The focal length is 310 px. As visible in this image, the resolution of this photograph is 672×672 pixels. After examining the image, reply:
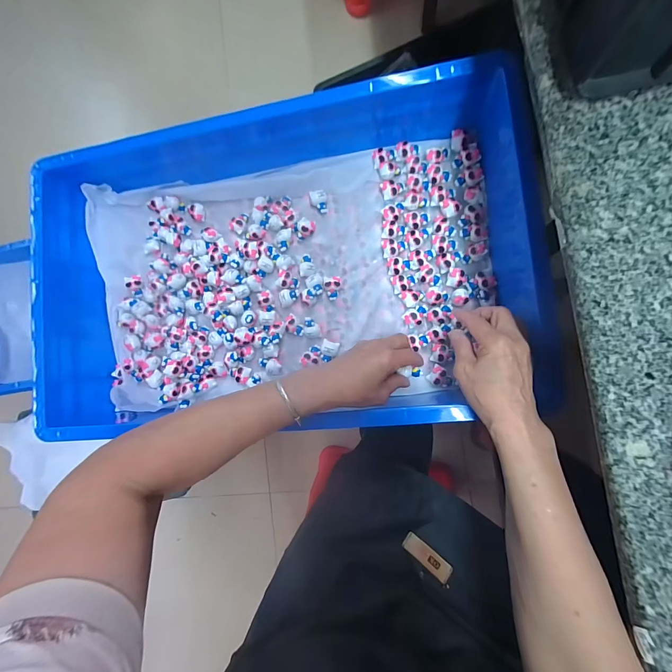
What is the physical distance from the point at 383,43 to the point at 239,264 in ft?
3.60

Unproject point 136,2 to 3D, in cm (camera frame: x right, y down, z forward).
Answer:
(-82.8, -138.5, 130.1)

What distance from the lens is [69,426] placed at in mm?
451

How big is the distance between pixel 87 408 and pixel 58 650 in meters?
0.41

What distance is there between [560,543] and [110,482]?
343 mm

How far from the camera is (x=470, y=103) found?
40.0 cm

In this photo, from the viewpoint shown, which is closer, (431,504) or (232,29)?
(431,504)

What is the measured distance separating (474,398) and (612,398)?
103mm

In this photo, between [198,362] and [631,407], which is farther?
[198,362]

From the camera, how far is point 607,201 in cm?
22.7

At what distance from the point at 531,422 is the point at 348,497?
0.28m

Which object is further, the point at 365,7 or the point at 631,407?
the point at 365,7

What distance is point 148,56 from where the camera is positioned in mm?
1415

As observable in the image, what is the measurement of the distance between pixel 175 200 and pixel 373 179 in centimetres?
32.1

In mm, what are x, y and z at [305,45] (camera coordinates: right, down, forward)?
(-109, -1044, 1126)

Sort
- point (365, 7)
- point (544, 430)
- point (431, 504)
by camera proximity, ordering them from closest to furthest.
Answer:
point (544, 430)
point (431, 504)
point (365, 7)

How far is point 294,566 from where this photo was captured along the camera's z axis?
15.92 inches

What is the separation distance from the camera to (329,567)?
388mm

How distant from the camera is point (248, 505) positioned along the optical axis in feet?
3.27

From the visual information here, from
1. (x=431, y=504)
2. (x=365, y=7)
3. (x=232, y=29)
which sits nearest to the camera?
(x=431, y=504)

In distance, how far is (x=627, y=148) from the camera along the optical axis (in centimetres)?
22.8

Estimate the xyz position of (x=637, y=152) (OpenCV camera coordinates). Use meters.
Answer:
(0.217, -0.132, 0.226)

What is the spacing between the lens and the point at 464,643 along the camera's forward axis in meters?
0.33
